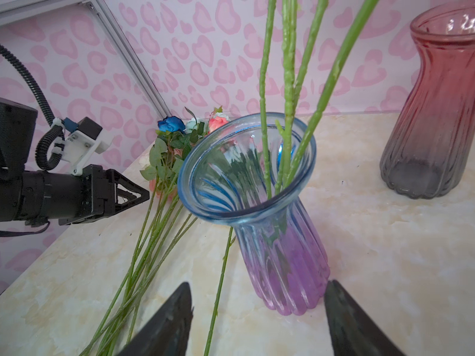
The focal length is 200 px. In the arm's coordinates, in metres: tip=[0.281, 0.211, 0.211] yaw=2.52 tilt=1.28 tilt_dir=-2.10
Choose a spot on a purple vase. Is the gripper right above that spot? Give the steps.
Purple vase: at (222, 192)
Where the gripper would land: (307, 353)
Gap right in the image ~ -0.034 m
Gap up in the image ~ 0.083 m
Image right, in the arm's axes = (cos(yaw), sin(yaw)) = (cos(2.52), sin(2.52)) = (-0.813, 0.582)
Image up, in the arm's axes = (-sin(yaw), cos(yaw)) = (-0.582, -0.813)
Move = gap right * image right + gap up * image up = -0.034 * (-0.813, 0.582) + 0.083 * (-0.582, -0.813) = (-0.021, -0.087) m
Target = tip + move = (0.281, 0.211) + (-0.021, -0.087) = (0.260, 0.124) m
Length of the move = sqrt((-0.021)**2 + (-0.087)**2) = 0.089 m
Lined up (within 0.02 m)? 0.089 >= 0.02, so no
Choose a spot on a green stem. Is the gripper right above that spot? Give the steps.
Green stem: at (214, 313)
Where the gripper would land: (307, 353)
Gap right in the image ~ -0.119 m
Gap up in the image ~ 0.046 m
Image right, in the arm's axes = (cos(yaw), sin(yaw)) = (cos(2.52), sin(2.52)) = (-0.813, 0.582)
Image up, in the arm's axes = (-sin(yaw), cos(yaw)) = (-0.582, -0.813)
Move = gap right * image right + gap up * image up = -0.119 * (-0.813, 0.582) + 0.046 * (-0.582, -0.813) = (0.070, -0.107) m
Target = tip + move = (0.281, 0.211) + (0.070, -0.107) = (0.351, 0.104) m
Length of the move = sqrt(0.070**2 + (-0.107)**2) = 0.128 m
Lined up (within 0.02 m)? 0.128 >= 0.02, so no
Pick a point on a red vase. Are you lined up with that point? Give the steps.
Red vase: at (465, 24)
Where the gripper would land: (307, 353)
Gap right in the image ~ 0.240 m
Gap up in the image ~ 0.231 m
Image right, in the arm's axes = (cos(yaw), sin(yaw)) = (cos(2.52), sin(2.52)) = (-0.813, 0.582)
Image up, in the arm's axes = (-sin(yaw), cos(yaw)) = (-0.582, -0.813)
Move = gap right * image right + gap up * image up = 0.240 * (-0.813, 0.582) + 0.231 * (-0.582, -0.813) = (-0.330, -0.048) m
Target = tip + move = (0.281, 0.211) + (-0.330, -0.048) = (-0.049, 0.163) m
Length of the move = sqrt((-0.330)**2 + (-0.048)**2) = 0.333 m
Lined up (within 0.02 m)? 0.333 >= 0.02, so no
